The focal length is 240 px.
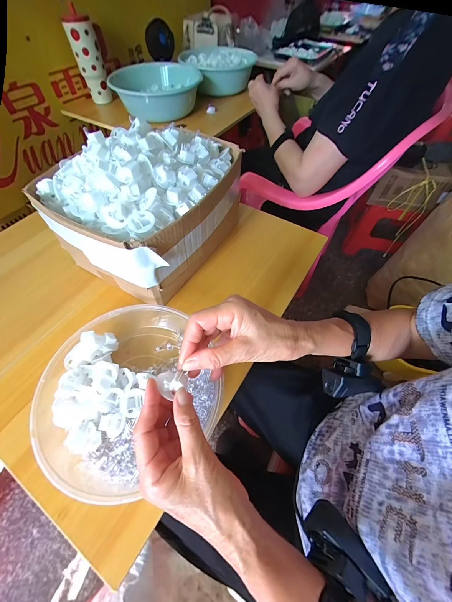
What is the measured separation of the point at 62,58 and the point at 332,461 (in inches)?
49.94

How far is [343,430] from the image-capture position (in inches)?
13.32

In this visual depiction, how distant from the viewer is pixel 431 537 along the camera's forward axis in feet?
0.563

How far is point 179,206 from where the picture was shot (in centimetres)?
33.1

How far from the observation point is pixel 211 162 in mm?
383

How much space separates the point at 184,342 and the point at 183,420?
6.8 centimetres

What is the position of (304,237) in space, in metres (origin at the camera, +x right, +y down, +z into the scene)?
(0.165, -0.135, 0.511)

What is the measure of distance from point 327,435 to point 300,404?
3.47 inches

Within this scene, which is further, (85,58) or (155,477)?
(85,58)

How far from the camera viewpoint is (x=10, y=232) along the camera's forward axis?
491mm

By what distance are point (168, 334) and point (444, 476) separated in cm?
33.6

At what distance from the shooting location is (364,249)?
114.0cm

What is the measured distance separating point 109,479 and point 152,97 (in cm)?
94.2

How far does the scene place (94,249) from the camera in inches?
13.16

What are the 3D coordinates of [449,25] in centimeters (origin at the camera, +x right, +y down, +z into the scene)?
(42.2, -52.0, 45.7)

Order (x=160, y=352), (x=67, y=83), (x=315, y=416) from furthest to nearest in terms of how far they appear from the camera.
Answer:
1. (x=67, y=83)
2. (x=315, y=416)
3. (x=160, y=352)

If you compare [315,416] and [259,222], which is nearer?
[315,416]

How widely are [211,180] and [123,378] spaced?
31.0cm

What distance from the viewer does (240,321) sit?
9.16 inches

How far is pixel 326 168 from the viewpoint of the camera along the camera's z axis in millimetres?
576

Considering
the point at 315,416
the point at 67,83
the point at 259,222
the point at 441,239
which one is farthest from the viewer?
the point at 67,83

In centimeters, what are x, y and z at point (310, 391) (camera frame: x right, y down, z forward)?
(15.3, 16.4, 43.6)

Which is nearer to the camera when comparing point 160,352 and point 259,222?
point 160,352
